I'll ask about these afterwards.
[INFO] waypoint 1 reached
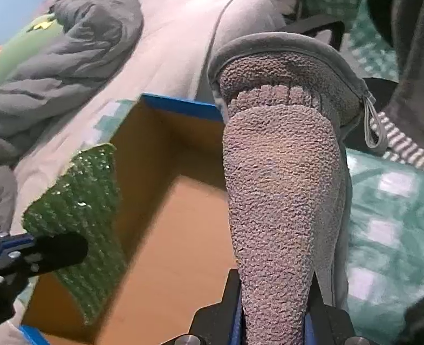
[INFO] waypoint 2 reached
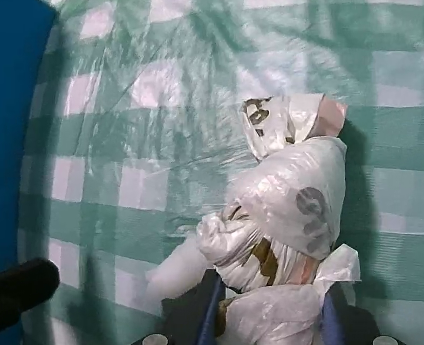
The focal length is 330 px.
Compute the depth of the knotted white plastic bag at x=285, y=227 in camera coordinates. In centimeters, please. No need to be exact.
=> Its depth is about 11 centimetres.
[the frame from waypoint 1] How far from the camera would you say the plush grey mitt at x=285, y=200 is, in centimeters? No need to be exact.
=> Maybe 10 centimetres.
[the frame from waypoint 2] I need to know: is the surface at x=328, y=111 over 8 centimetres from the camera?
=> yep
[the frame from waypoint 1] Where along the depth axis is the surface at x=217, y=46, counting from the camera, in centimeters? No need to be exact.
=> Its depth is about 105 centimetres.
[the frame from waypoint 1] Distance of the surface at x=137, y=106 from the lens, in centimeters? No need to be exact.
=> About 39 centimetres from the camera.
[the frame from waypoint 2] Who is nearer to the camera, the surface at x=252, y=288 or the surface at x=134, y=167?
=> The surface at x=252, y=288 is closest.
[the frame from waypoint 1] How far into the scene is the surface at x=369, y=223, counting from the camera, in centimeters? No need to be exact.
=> It's 32 centimetres away.
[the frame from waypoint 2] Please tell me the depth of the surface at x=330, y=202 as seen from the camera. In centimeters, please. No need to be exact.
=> Close to 11 centimetres.
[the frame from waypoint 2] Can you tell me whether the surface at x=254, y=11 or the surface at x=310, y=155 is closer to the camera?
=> The surface at x=310, y=155 is nearer.
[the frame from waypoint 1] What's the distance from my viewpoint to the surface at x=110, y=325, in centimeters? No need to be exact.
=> Roughly 38 centimetres.
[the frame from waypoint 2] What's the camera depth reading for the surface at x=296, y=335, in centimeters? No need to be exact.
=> I'd say 9 centimetres.
